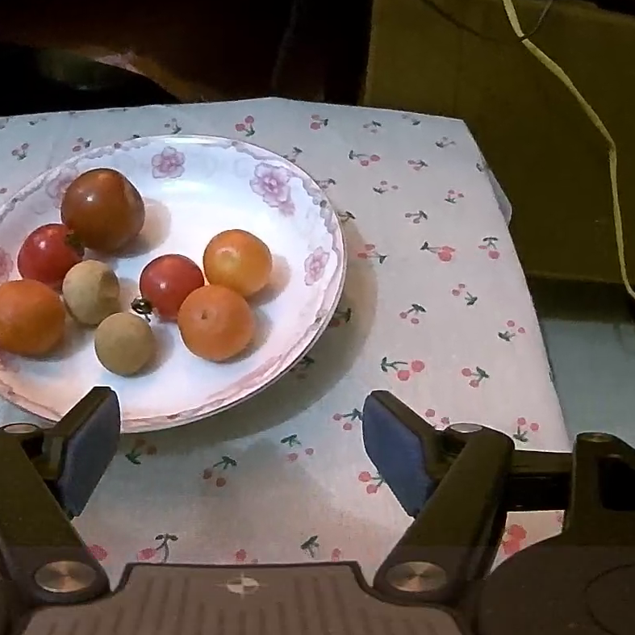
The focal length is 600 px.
[request] In a top-bottom mirrored copy of this photo, which side shows the small red fruit at pixel [172, 288], right or left?
[reply] left
[request] If the small red fruit at pixel [172, 288] were dragged vertically to the bottom of the photo, would the bottom-right quarter contain it?
[reply] no
[request] Which side should I shove the dark red tomato at pixel [103, 208] from, right or left, so it slides out of the frame across the more distant side edge?
[reply] left
